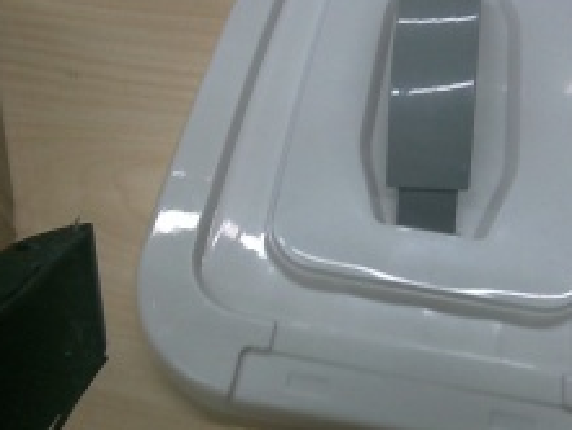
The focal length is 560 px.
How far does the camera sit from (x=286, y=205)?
17.6 cm

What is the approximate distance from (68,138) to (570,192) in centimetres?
17.4

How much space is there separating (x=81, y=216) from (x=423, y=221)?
0.366 feet

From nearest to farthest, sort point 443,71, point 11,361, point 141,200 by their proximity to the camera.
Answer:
point 11,361, point 443,71, point 141,200

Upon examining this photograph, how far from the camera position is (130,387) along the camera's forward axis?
16.2cm

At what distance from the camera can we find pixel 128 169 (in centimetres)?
20.0

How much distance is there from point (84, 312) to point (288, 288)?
92mm

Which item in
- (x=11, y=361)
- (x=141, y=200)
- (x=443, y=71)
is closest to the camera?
(x=11, y=361)

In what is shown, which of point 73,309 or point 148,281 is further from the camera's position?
point 148,281

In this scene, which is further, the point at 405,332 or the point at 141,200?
the point at 141,200

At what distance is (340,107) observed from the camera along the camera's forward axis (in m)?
0.200

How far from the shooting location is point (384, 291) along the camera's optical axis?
160mm

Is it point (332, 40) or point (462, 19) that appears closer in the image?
point (462, 19)

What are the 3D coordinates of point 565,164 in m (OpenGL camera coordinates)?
(0.093, 0.017, -0.181)

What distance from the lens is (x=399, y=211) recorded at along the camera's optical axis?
16.7 cm

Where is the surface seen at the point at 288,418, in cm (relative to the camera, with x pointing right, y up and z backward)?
(0.1, -5.3, -14.9)

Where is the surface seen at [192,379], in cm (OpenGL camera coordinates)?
(-2.4, -4.3, -15.0)

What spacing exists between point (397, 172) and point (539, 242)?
0.047m

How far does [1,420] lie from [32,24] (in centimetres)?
21.8

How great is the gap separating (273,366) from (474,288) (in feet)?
0.197

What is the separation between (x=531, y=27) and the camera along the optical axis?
0.216 meters

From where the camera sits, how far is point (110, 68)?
8.86 inches

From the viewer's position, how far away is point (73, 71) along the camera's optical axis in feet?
0.740
